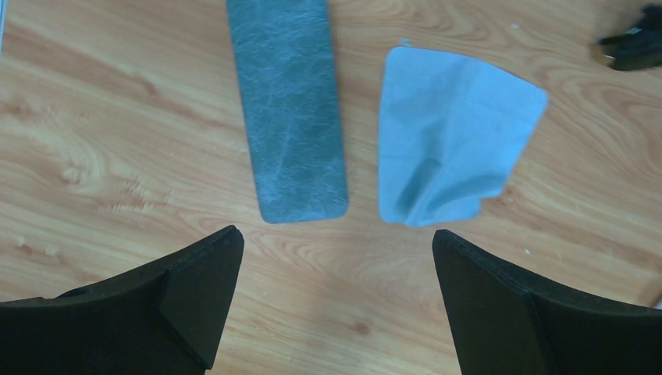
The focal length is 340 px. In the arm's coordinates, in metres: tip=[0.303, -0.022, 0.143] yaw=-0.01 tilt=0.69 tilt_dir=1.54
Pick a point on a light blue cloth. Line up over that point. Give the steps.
Light blue cloth: at (460, 111)
Where the gripper would land: (335, 192)
Gap right in the image ≈ 0.096 m
Gap up in the image ≈ 0.060 m
Image right, in the arm's axes = (cos(yaw), sin(yaw)) = (cos(-0.01), sin(-0.01)) = (1.000, -0.010)
Image up, in the arm's axes = (-sin(yaw), cos(yaw)) = (0.010, 1.000)
Move = gap right · image right + gap up · image up = 0.096 · (1.000, -0.010) + 0.060 · (0.010, 1.000) = (0.097, 0.059) m
New position = tip + move = (0.303, -0.022) + (0.097, 0.059) = (0.400, 0.037) m
Length of the move = √(0.097² + 0.059²) = 0.114 m
Already lined up (within 0.02 m)? 0.114 ≥ 0.02, so no
